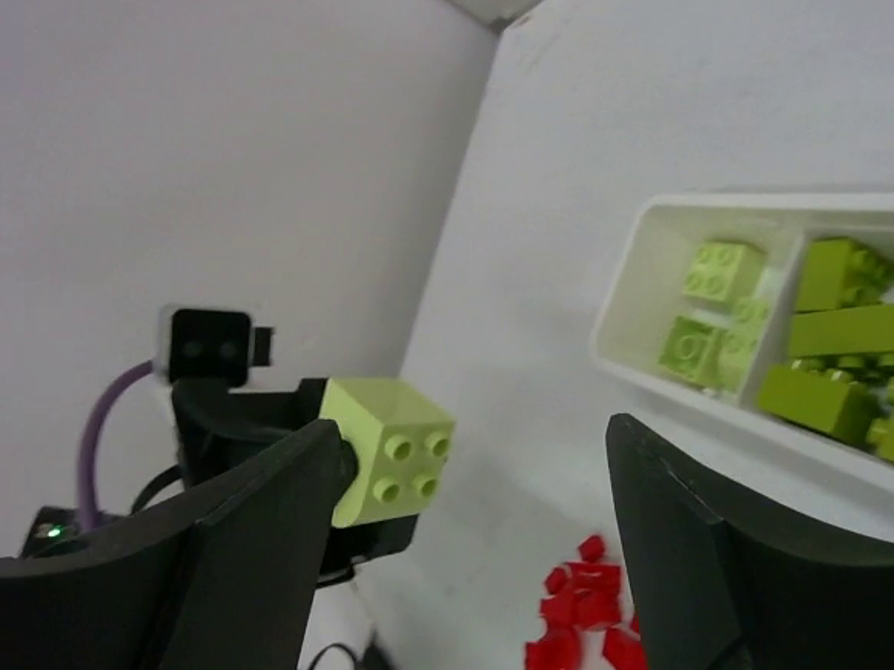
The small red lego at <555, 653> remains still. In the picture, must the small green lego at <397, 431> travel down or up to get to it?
down
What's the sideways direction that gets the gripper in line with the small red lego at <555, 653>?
right
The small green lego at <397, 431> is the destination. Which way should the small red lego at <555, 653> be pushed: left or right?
left
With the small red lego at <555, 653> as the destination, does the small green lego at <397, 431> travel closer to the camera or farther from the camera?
farther
